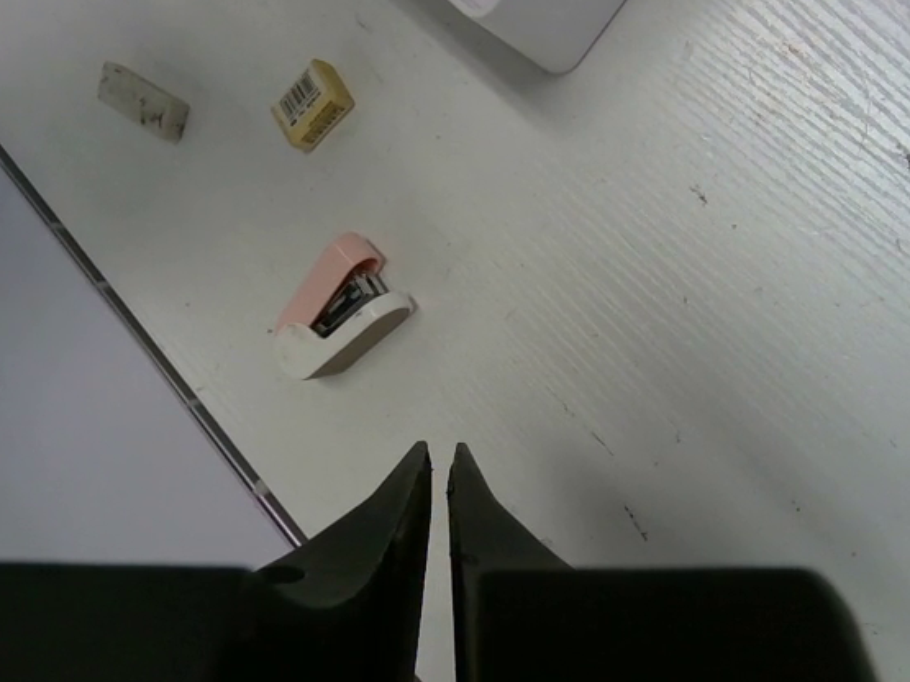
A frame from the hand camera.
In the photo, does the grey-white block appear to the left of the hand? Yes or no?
yes
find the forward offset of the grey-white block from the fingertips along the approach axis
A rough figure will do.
approximately 23 centimetres
